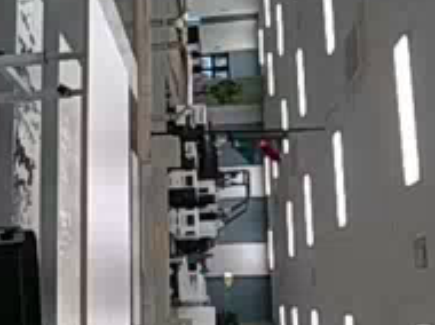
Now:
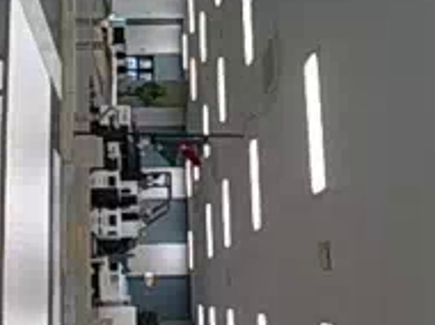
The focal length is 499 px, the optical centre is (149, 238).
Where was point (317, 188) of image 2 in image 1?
[410, 180]
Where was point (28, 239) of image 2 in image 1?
[109, 239]
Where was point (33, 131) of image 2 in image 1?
[113, 128]
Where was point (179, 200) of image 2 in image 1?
[258, 198]
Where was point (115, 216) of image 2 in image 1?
[193, 216]
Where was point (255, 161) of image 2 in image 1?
[339, 154]
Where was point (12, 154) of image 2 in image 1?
[93, 150]
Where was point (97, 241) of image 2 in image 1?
[175, 241]
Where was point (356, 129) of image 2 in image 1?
out of view
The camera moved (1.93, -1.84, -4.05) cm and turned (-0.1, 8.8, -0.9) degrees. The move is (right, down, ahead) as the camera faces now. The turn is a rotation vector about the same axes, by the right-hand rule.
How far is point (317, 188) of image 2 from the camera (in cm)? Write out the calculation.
Same point in image 1: (410, 180)
Lens distortion: small
With the camera's turn undone = (410, 180) rotated by (0.1, -8.8, 0.9) degrees = (320, 186)
Shift in x = 320 - 317 = 3 px, too small to triangulate
Estimated depth ≈ 438.8 cm
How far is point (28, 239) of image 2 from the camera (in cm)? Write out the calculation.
Same point in image 1: (109, 239)
Lens distortion: small
With the camera's turn undone = (109, 239) rotated by (0.1, -8.8, 0.9) degrees = (30, 237)
Shift in x = 30 - 28 = 2 px, too small to triangulate
Estimated depth ≈ 155.4 cm
